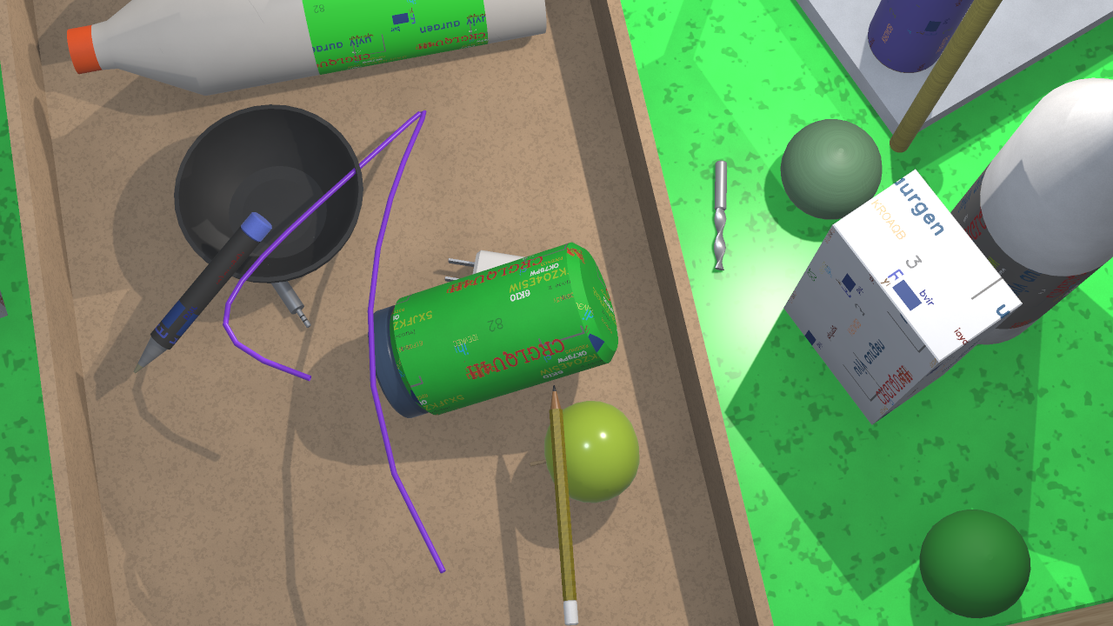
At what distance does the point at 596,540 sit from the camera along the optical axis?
99.1cm

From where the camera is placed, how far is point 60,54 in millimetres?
1075

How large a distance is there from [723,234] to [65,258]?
1.443 ft

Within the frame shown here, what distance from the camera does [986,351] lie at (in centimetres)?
103.4

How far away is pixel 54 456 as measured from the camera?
926 mm

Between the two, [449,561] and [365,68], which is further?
[365,68]

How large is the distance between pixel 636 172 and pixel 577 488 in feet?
0.731

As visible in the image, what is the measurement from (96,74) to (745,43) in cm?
45.2

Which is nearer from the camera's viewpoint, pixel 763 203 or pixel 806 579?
pixel 806 579

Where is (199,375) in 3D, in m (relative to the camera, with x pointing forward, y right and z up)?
(1.015, -0.234, -0.041)

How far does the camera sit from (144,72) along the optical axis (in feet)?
3.353

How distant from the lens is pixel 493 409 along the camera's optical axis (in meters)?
1.013

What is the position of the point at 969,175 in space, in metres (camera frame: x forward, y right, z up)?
(1.068, 0.284, 0.095)

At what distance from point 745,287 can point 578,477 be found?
0.622 ft

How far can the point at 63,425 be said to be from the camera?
3.070 feet

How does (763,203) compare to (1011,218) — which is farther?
(763,203)

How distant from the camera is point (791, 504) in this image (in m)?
1.003

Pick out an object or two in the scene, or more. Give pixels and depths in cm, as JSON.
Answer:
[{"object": "plug", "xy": [290, 300], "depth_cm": 102.0}]
